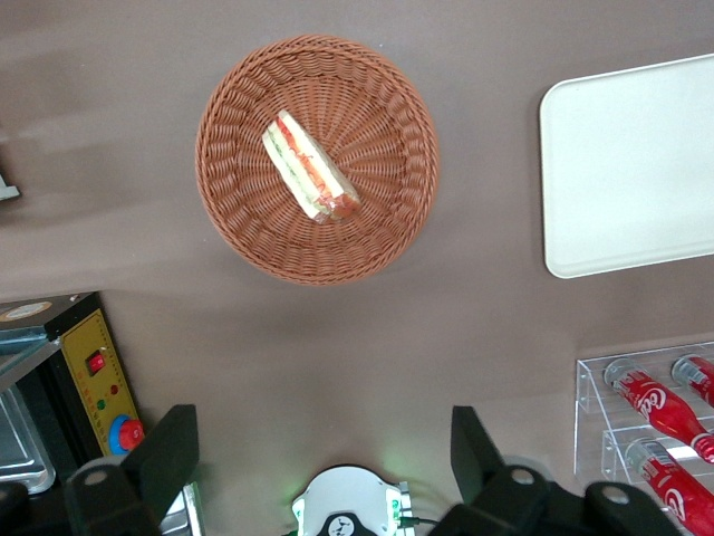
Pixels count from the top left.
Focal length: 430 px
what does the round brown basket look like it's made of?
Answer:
woven wicker or rattan
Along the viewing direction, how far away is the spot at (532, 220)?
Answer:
0.60 metres
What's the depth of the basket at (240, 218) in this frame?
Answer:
0.56 metres
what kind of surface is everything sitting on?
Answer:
it's all on a plain, smooth grey-brown surface.
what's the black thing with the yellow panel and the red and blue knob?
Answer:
it looks like some kind of small machine or appliance with a control panel.
